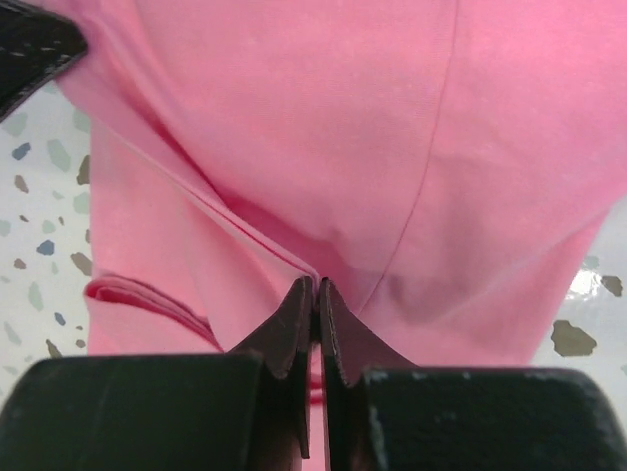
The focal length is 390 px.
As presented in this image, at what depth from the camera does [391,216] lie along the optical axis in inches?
6.18

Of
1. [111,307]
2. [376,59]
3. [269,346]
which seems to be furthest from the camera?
[111,307]

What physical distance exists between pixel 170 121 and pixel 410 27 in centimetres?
10.7

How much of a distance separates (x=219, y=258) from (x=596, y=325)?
0.543 ft

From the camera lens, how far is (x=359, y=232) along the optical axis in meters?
0.163

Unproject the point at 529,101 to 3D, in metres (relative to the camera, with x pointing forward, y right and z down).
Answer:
(0.125, 0.070, -0.043)

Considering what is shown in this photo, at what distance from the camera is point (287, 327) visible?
0.316ft

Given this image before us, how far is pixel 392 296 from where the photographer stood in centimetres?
16.8

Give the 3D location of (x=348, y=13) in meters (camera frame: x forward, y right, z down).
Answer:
(0.143, 0.013, -0.080)

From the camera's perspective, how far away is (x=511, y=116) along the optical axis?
0.421 ft

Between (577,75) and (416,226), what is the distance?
7.1 cm

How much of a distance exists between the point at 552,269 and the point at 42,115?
0.257m

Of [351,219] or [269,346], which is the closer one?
[269,346]

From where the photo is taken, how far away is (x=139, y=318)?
0.706ft

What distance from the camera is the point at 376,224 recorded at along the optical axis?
16.0cm

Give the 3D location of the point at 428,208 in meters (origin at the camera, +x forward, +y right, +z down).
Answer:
(0.151, 0.044, -0.010)

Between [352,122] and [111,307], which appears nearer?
[352,122]

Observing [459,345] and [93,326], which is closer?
[459,345]

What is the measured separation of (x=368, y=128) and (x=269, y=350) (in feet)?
0.328

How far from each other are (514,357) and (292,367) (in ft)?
0.429

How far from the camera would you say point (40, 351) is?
0.271 meters

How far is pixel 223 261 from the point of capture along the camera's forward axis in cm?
18.6

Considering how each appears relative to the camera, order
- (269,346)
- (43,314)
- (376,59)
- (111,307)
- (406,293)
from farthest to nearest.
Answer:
1. (43,314)
2. (111,307)
3. (406,293)
4. (376,59)
5. (269,346)
